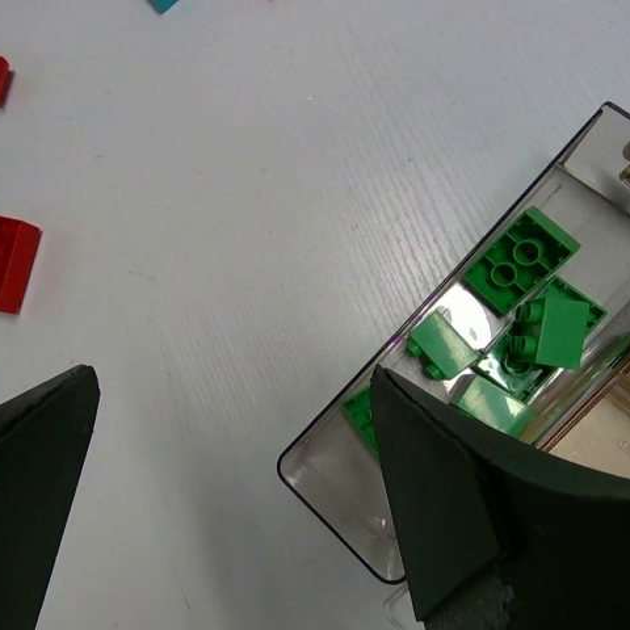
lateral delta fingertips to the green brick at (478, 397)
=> right 11.6 cm
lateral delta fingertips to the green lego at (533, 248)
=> right 15.1 cm
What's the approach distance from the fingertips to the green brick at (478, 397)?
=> ~5.1 cm
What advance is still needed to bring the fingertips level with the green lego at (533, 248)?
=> ~11.8 cm
